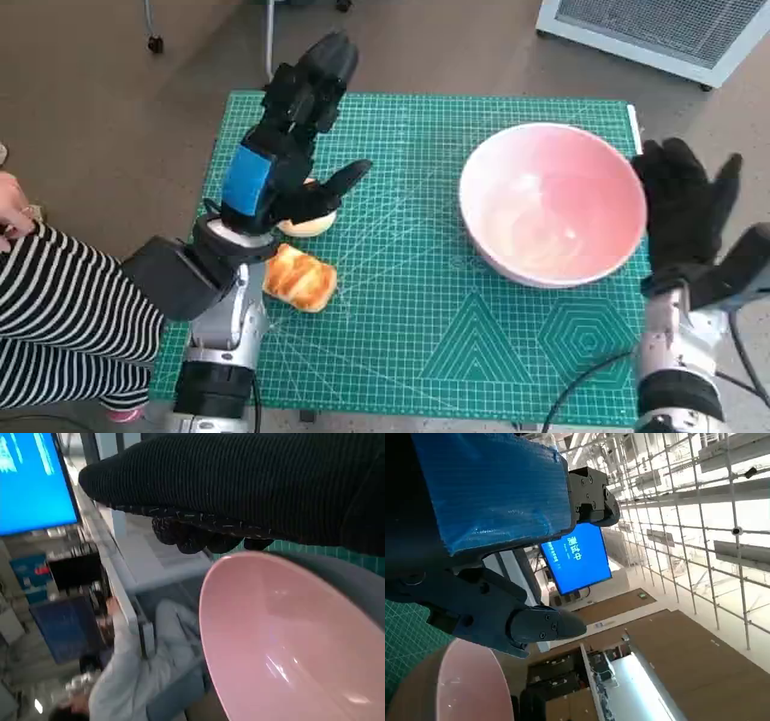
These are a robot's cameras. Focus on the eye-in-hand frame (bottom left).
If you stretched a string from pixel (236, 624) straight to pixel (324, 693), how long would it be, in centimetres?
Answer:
Around 6.9 centimetres, point to point.
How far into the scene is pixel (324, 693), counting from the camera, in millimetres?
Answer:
Somewhere near 153 millimetres.
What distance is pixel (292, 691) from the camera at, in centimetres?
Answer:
Roughly 16.7 centimetres.
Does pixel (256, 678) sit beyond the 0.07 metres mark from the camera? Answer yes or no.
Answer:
yes
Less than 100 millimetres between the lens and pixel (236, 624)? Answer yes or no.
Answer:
no
